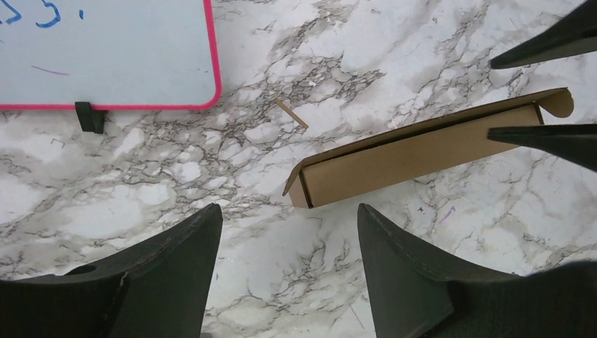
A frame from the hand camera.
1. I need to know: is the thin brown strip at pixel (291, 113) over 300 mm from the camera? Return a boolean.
true
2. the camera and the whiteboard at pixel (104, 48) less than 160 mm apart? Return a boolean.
false
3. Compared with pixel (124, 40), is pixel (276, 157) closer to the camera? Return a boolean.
false
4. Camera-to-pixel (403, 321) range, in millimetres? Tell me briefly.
From where the picture was taken, pixel (403, 321) is about 82 mm away.
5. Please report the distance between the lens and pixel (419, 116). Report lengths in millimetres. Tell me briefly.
Relative to the camera, pixel (419, 116) sits at a depth of 377 mm.
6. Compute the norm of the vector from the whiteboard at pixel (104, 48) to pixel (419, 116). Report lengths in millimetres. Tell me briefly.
Measured point to point, the whiteboard at pixel (104, 48) and pixel (419, 116) are 338 mm apart.
